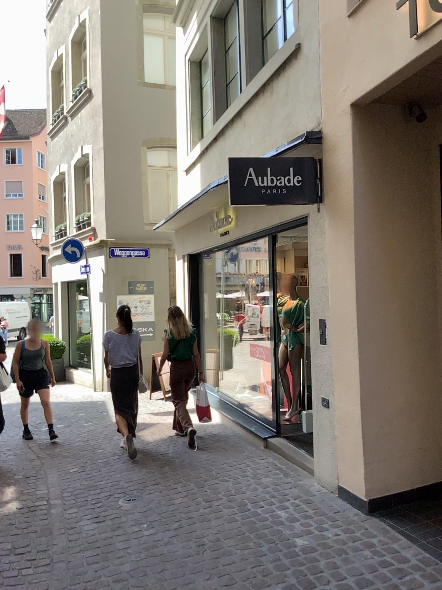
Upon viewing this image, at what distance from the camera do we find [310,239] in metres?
3.92

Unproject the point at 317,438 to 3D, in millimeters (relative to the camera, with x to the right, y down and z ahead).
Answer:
(793, 1196, 4051)

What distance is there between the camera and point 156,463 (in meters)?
4.89

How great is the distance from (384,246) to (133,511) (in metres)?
2.72

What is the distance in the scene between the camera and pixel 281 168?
3.86 metres

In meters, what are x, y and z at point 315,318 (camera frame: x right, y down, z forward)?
(0.76, 0.20, 3.97)

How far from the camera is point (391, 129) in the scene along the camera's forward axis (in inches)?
140

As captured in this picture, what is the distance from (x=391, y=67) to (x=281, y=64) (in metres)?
1.50

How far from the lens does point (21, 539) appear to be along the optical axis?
132 inches

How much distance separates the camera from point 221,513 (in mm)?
3562

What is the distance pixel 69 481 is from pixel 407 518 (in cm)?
289

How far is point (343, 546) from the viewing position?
2941 mm

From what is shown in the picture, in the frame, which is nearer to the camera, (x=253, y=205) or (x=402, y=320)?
(x=402, y=320)

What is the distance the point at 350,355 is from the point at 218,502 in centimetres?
152

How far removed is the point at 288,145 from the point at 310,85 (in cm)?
58

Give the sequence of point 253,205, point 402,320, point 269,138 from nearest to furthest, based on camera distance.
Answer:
1. point 402,320
2. point 253,205
3. point 269,138

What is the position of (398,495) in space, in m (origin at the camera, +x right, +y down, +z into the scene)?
(1.28, 1.47, 3.56)

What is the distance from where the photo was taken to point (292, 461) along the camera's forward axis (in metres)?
4.59

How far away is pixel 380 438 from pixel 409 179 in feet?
6.20

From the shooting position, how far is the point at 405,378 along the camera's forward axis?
358 cm

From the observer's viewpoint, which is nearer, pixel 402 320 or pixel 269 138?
pixel 402 320

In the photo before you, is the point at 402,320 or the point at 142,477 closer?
the point at 402,320

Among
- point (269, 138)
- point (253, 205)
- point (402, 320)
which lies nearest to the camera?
point (402, 320)
